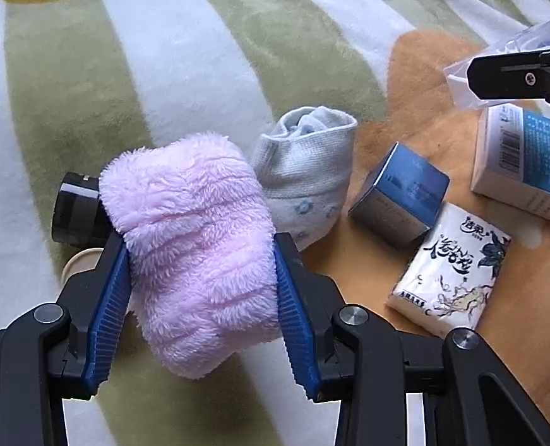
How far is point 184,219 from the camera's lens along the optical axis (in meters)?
0.118

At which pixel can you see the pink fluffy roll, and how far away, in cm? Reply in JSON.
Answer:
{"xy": [196, 244], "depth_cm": 11.9}

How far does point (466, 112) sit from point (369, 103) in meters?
0.072

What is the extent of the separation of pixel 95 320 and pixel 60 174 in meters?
0.130

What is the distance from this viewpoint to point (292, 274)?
0.343 ft

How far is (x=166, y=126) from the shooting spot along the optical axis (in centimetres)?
19.7

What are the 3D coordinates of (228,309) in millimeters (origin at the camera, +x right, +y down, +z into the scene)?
(-13, 26, 115)

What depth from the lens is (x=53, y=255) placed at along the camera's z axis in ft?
0.544

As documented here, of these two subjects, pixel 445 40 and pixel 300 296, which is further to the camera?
pixel 445 40

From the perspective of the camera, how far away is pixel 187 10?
8.97 inches

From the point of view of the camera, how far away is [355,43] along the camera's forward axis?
0.248 metres

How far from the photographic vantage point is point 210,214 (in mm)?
121

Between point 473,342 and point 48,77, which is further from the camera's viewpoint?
point 48,77

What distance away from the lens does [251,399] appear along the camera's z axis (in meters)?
0.169

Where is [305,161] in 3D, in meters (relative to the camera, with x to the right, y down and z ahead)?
(0.013, -0.025, 0.162)

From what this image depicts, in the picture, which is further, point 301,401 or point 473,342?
point 301,401

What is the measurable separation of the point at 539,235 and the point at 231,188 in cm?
21.2

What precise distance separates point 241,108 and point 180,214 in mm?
111
